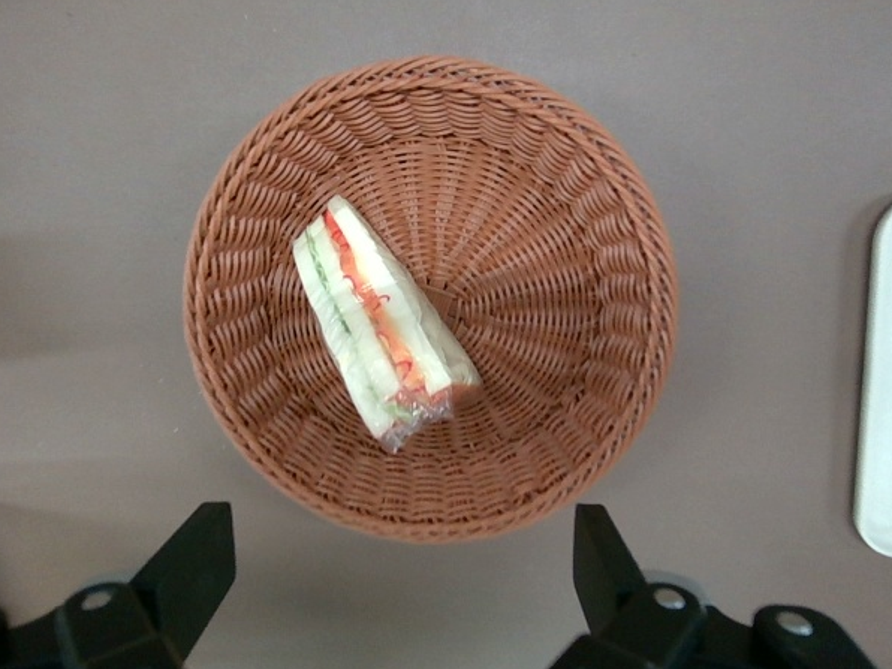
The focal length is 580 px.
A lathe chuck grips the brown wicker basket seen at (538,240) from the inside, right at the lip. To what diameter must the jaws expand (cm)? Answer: 27
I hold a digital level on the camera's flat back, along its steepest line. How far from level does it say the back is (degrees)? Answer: 14
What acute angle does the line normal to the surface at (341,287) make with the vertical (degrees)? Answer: 44
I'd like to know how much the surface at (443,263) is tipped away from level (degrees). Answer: 6
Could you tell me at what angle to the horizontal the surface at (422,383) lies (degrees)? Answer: 21
